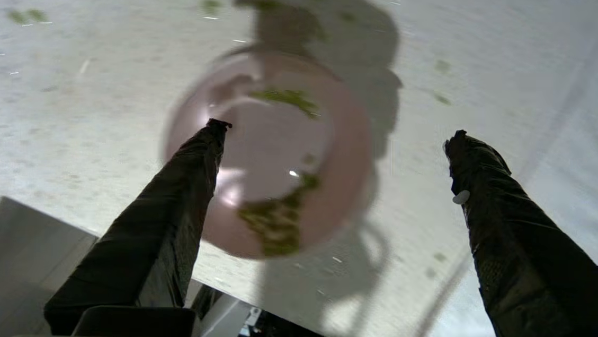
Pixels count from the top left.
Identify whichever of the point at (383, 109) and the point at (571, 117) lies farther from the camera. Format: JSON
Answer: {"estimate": "point at (571, 117)"}
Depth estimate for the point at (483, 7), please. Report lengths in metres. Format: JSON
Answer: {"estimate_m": 0.234}
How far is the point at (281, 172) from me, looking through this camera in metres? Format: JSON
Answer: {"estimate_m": 0.237}
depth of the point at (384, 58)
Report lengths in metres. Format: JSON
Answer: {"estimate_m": 0.226}
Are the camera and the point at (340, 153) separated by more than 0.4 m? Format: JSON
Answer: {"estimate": false}
